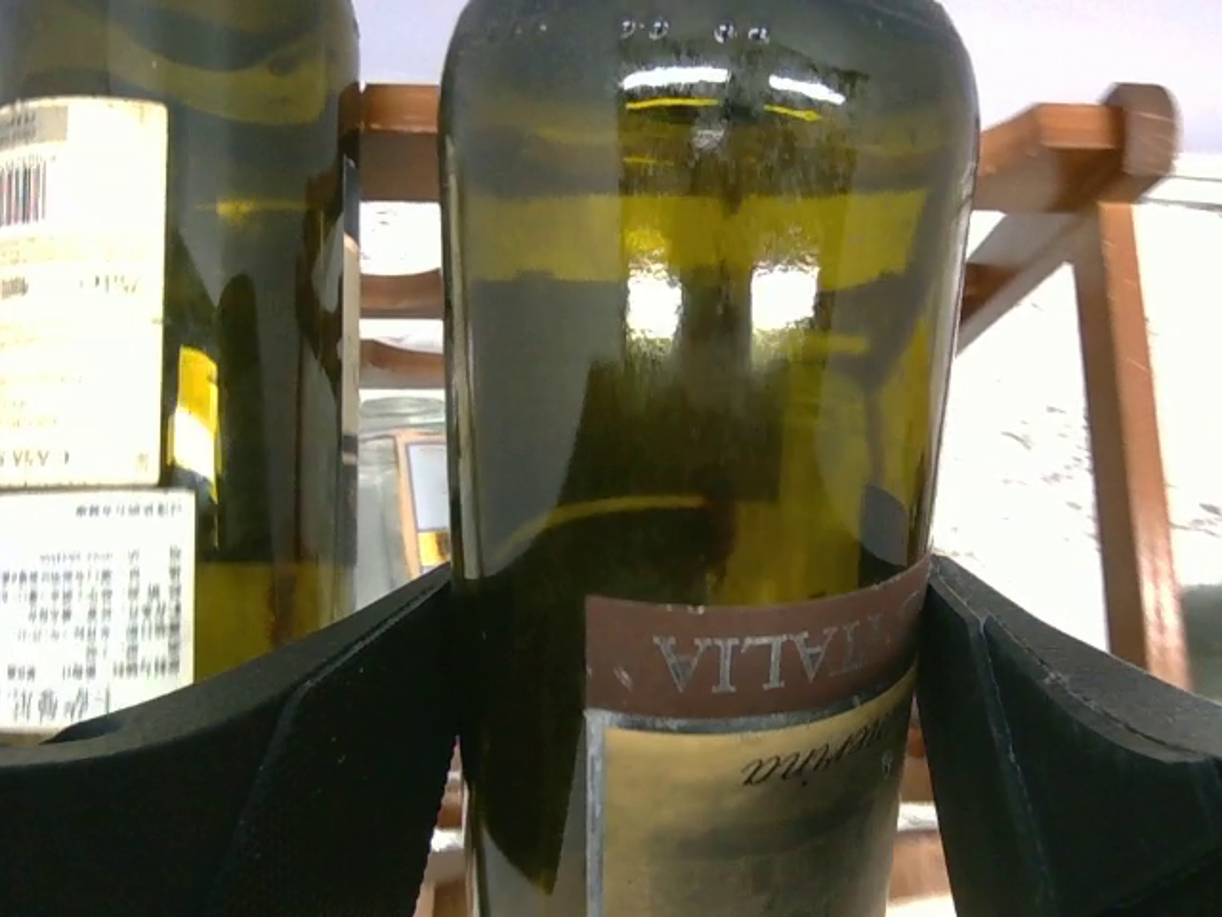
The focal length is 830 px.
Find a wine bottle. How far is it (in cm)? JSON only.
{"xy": [711, 151], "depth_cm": 9.1}
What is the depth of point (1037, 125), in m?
0.240
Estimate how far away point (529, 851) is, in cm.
11.0
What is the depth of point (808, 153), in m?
0.093
